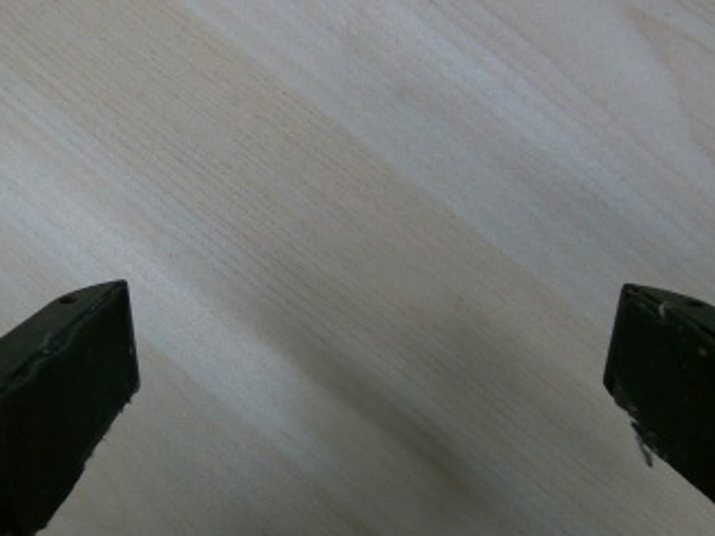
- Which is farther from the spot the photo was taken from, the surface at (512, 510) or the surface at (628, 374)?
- the surface at (512, 510)
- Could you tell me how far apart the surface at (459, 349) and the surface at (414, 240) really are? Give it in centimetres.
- about 3.2 cm
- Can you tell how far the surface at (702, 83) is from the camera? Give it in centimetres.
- about 13.1 cm
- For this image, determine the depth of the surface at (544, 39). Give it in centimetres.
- about 13.1 cm
